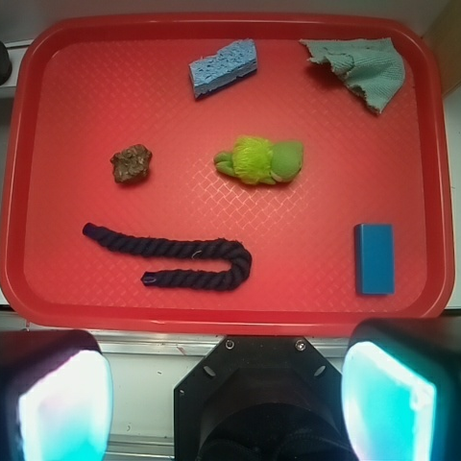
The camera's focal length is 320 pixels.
1. I need the length of the block. Answer in centimetres. Just the number.
6
2. Between the green animal near (x=260, y=159) and the sponge near (x=224, y=67), what's the distance (centimetres)? Just the number.
10
3. gripper aperture needed for the sponge (centimetres)? Just the number.
3
4. For a two-finger grasp, how wide is the rock (centimetres)? Just the number.
3
5. How wide do my fingers need to spread to hold the block (centimetres)? Just the number.
3
6. From this vantage point, how far off is the green animal (centimetres)? Just the number.
27
7. Could you estimate how far the tray is from the camera (centimetres)? Just the number.
30
